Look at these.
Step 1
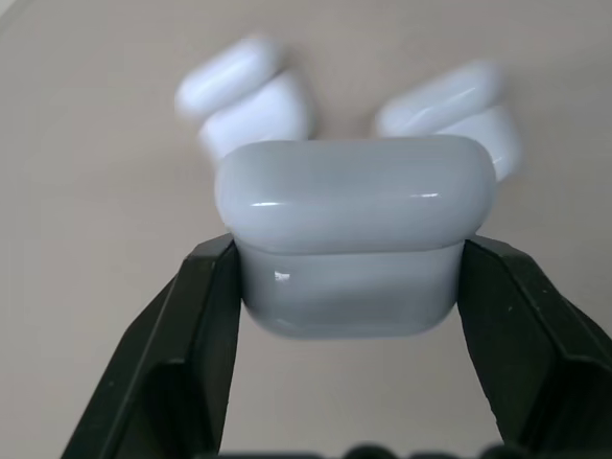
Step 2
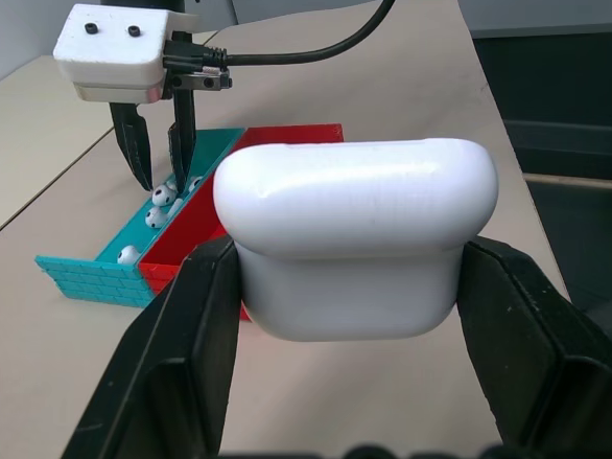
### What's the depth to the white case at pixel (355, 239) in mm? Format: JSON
{"value_mm": 74}

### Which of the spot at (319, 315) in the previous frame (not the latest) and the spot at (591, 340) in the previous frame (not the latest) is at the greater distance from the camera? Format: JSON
{"value": "spot at (319, 315) in the previous frame (not the latest)"}

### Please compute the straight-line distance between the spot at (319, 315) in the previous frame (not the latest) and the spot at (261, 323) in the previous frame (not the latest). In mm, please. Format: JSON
{"value_mm": 13}

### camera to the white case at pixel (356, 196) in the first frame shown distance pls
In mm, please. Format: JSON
{"value_mm": 75}

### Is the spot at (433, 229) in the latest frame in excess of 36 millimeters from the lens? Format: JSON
{"value": true}

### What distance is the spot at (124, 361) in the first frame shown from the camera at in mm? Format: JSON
{"value_mm": 63}

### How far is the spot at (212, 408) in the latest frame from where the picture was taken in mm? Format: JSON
{"value_mm": 67}

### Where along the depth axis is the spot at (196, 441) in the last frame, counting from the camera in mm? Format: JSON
{"value_mm": 66}

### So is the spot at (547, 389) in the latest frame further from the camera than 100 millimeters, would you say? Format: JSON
{"value": false}

